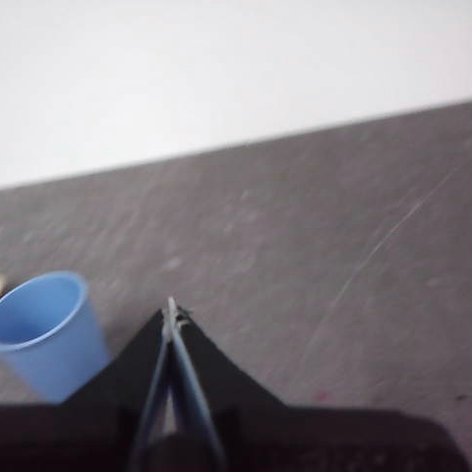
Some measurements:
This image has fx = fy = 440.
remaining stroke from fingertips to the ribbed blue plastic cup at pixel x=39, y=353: 5.7 in
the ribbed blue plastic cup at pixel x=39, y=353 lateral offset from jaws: 3.6 in left
